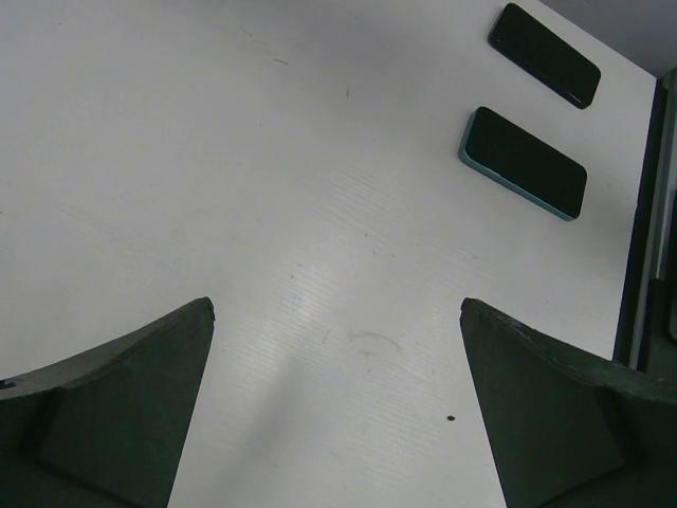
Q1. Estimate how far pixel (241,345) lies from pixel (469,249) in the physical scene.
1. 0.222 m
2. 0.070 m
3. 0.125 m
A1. 1.

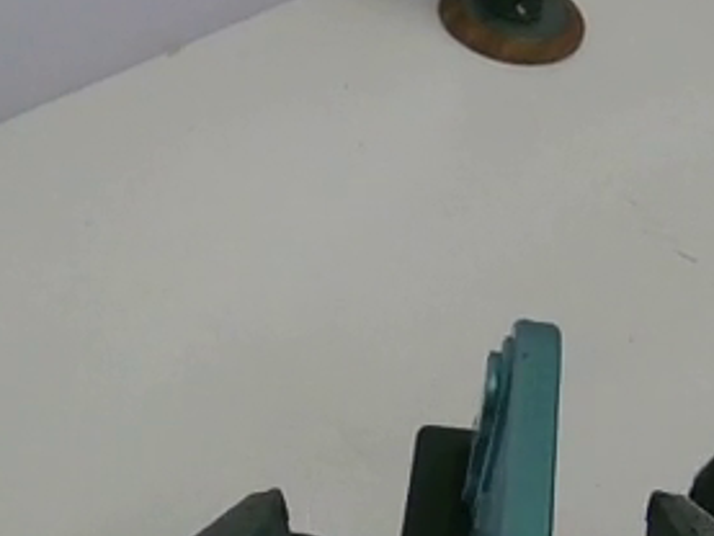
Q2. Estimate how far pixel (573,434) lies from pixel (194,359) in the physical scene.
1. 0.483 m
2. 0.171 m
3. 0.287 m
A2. 2.

